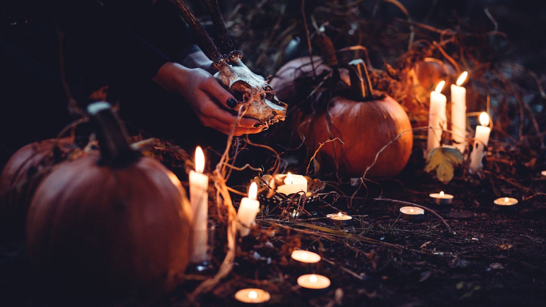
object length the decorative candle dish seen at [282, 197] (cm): 13.3
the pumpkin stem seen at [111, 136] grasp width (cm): 3.9
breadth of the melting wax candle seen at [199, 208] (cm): 2.4
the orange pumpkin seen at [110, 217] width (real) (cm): 25.6
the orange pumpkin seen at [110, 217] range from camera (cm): 70.7
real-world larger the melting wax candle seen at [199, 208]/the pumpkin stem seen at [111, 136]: melting wax candle
